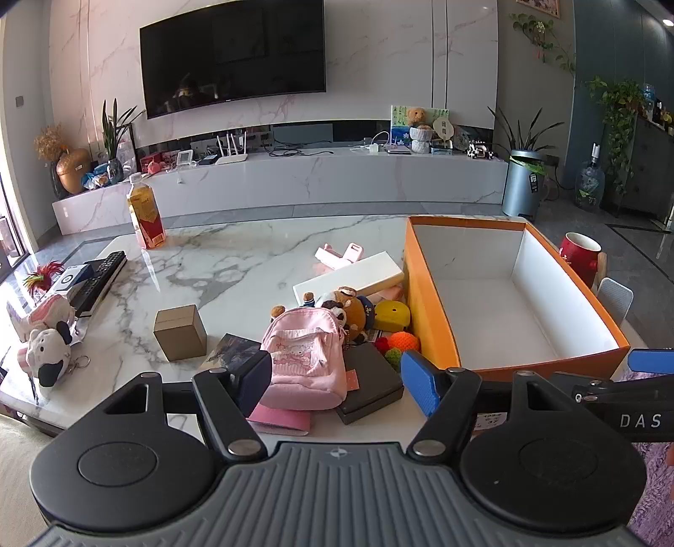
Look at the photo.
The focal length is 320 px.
Distance of the small tan cube box at 180,333 from the lens in centimetres? Leave out the unit.
Answer:
34.7
Estimate the true distance between point 86,406 and the pink mini backpack at 306,358. Use centimetres. Leave out the unit.
Answer:
31.7
How far off is the white flat box at 350,280 from whoever took this picture in centimetres? Leave out the unit.
Answer:
43.3
From this vantage point, how far off is the pink mini backpack at 306,358 in centimetres? Leave out the unit.
Answer:
28.8
